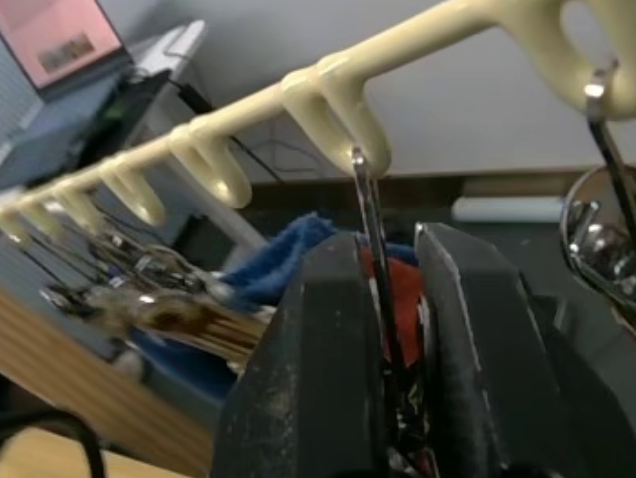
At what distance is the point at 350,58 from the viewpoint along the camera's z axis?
9.4cm

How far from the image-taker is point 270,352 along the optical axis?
74mm

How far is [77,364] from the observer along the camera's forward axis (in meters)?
0.58

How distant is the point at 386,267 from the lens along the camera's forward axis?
90 mm

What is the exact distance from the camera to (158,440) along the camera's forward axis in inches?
24.39

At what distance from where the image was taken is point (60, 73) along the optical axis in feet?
4.31

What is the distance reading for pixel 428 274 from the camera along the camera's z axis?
0.09 m

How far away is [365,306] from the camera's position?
76 mm

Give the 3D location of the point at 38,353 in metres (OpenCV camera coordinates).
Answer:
(-0.218, 0.089, 0.563)

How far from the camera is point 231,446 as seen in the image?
0.220ft
